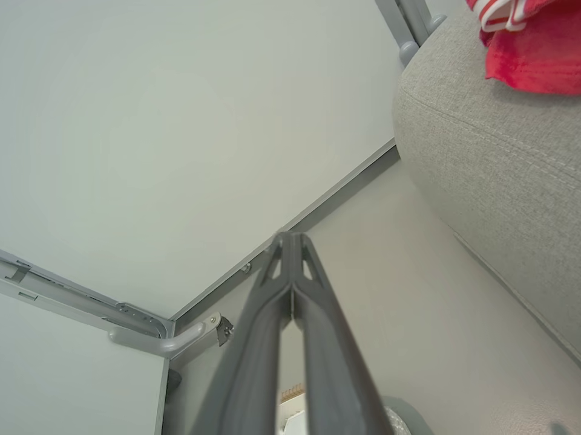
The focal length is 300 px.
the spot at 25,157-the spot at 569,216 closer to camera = the spot at 569,216
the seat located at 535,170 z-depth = 19.8 centimetres
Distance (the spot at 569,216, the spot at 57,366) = 83.6 centimetres
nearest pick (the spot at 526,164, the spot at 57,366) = the spot at 526,164
